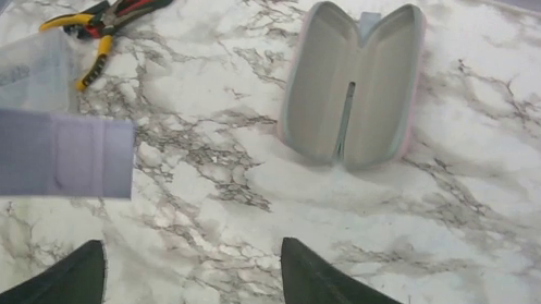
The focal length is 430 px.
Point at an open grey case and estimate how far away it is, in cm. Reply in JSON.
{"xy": [354, 81], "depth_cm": 48.4}
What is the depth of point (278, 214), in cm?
45.9
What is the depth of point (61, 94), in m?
0.559
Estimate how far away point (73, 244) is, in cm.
51.3
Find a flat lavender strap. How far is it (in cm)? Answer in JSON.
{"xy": [22, 155], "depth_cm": 13.5}
